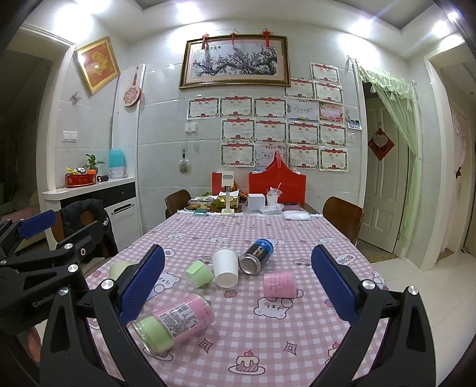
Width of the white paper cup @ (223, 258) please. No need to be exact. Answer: 6 cm
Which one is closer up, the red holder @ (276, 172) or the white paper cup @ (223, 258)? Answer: The white paper cup
